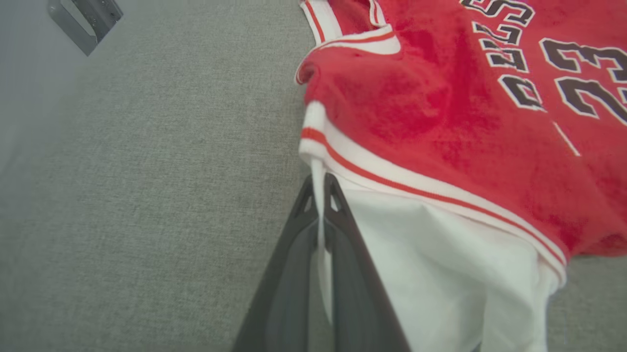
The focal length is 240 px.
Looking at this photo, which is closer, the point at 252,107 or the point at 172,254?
the point at 172,254

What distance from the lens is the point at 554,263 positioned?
4.47 inches

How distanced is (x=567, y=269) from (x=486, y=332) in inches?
2.39

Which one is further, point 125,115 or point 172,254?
point 125,115

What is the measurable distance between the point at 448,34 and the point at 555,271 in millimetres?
160

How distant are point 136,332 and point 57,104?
0.184m

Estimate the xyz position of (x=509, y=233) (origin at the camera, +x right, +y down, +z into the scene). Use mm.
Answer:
(99, 33, 120)

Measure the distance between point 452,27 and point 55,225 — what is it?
0.288 m

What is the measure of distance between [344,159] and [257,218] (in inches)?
2.27

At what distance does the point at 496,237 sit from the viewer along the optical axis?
0.118 m

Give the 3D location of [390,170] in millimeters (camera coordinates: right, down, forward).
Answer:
(43, 1, 137)

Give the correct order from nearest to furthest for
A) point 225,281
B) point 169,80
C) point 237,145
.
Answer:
point 225,281, point 237,145, point 169,80

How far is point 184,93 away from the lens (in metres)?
0.172

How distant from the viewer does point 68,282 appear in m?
0.119

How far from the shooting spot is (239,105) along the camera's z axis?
0.537 feet

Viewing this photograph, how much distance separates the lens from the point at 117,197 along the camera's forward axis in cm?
13.7

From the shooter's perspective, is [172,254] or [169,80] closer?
[172,254]

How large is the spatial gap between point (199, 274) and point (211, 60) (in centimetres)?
15.5

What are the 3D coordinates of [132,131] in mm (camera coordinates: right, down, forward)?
(-123, -26, 159)

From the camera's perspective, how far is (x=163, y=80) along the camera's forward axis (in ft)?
0.590

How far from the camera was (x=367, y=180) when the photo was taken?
134mm

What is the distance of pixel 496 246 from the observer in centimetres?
11.3

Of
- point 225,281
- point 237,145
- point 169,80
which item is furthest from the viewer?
point 169,80
